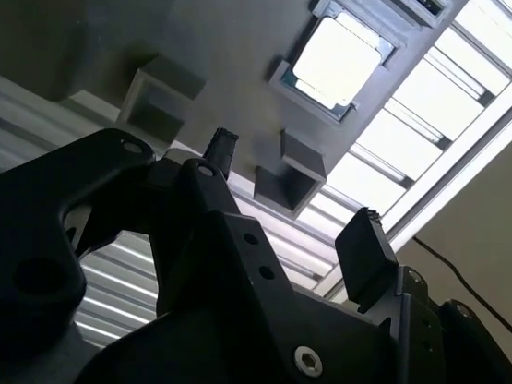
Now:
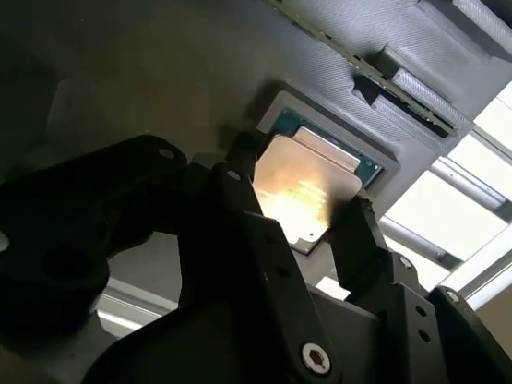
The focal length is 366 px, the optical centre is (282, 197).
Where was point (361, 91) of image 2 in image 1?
out of view
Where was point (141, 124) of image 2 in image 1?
[232, 13]
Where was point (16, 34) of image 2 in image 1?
out of view
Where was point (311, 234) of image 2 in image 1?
[344, 100]
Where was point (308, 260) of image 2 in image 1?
[340, 124]
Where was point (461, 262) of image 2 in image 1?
[452, 145]
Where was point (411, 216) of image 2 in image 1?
[415, 101]
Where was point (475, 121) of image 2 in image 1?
[460, 22]
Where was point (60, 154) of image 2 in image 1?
[172, 36]
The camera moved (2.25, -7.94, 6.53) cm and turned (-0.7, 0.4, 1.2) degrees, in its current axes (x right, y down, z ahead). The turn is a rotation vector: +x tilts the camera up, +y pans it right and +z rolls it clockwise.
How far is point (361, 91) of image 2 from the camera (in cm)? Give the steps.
In image 1: out of view, so can't triangulate
Depth by eye ≈ 13.5 cm
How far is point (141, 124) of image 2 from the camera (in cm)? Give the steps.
In image 1: (232, 13)
Lens distortion: small
Without the rotation = (232, 13) rotated by (0.7, -0.4, -1.2) degrees = (225, 8)
Disparity in y = 8 − 124 = -116 px
Pixels from centre = 8 − 197 = -189 px
Depth = (focal length × move down − pixels from centre × move ahead) / disparity = (366 × (-7.94) − (-189) × 6.53) / (-116) = (-2906.04 − (-1234.17)) / (-116) = -1671.87 / (-116) = 14.4 cm
